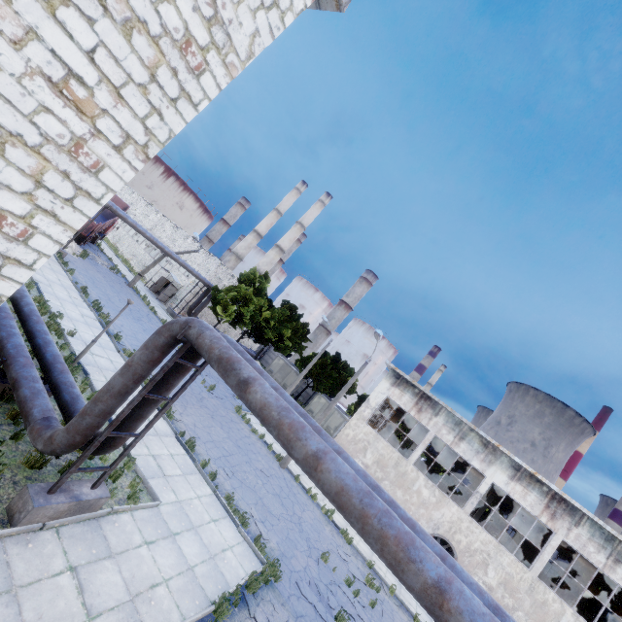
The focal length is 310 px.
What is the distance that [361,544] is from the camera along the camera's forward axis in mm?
18438

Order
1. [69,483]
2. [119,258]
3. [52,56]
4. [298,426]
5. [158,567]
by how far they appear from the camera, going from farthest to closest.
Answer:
1. [119,258]
2. [158,567]
3. [69,483]
4. [298,426]
5. [52,56]

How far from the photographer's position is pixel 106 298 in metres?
22.2

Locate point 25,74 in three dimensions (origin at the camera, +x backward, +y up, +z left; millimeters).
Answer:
(-3330, 2534, 3054)

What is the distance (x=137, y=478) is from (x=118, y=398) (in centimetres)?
386

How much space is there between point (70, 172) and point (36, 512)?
21.8 feet

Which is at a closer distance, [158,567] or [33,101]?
[33,101]

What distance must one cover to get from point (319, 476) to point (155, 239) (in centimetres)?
2692

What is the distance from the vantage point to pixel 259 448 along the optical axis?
63.8ft

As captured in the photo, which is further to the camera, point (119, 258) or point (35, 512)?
point (119, 258)

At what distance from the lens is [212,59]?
4.48m

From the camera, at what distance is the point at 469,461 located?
20.4 metres

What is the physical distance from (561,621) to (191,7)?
92.1 feet

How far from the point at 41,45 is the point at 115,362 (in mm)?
14456

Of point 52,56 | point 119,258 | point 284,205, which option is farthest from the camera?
point 284,205

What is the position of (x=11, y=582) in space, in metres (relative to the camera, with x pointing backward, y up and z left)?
(-5.40, -4.72, 5.21)

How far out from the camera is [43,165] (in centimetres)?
382

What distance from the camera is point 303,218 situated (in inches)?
2373

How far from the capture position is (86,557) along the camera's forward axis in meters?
6.64

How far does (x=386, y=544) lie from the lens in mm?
4273

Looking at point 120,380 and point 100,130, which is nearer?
point 100,130

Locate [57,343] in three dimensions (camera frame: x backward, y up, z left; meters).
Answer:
(-12.38, -1.30, 10.08)

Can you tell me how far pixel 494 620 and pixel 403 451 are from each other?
124ft
